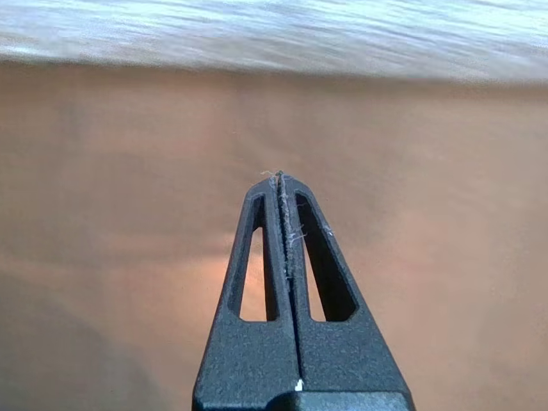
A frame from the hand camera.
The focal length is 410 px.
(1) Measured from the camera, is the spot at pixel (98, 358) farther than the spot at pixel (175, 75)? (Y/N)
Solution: Y
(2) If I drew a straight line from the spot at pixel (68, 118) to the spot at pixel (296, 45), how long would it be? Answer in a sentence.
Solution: Measured point to point, the spot at pixel (68, 118) and the spot at pixel (296, 45) are 18.3cm apart.
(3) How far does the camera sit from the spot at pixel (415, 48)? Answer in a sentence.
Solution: From the lens, the spot at pixel (415, 48) is about 29.7cm away.
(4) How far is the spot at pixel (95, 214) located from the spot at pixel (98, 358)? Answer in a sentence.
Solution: The spot at pixel (98, 358) lies at a distance from the spot at pixel (95, 214) of about 16.5cm.
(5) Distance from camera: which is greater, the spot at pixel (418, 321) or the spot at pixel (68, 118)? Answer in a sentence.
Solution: Of the spot at pixel (418, 321) and the spot at pixel (68, 118), the one with the larger depth is the spot at pixel (418, 321).
